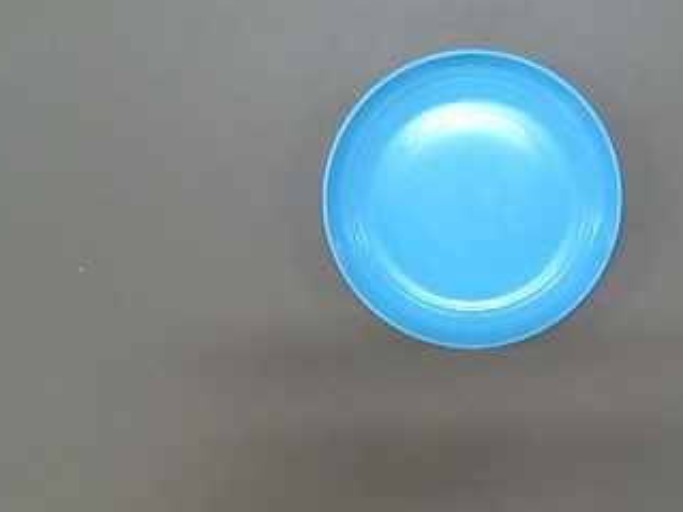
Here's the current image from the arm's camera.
(1) Depth to the blue plate at (472, 189), please. Measure in inches. Tell me briefly.
Solution: I'd say 22.3 inches.
(2) teleop here, will the blue plate at (472, 189) fit between the pads at 20 inches open?
Solution: yes
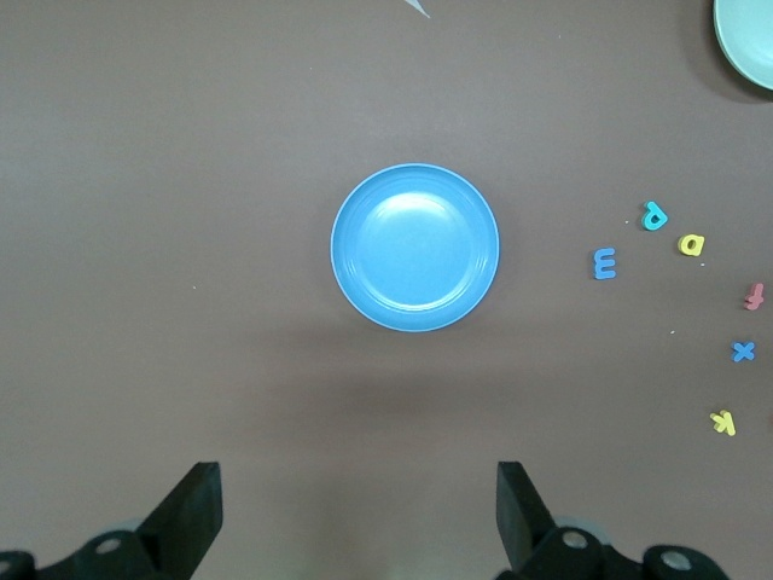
(3) Depth to the blue plate at (414, 241), please. Measure in inches. Tell me briefly.
Solution: I'd say 22.3 inches.
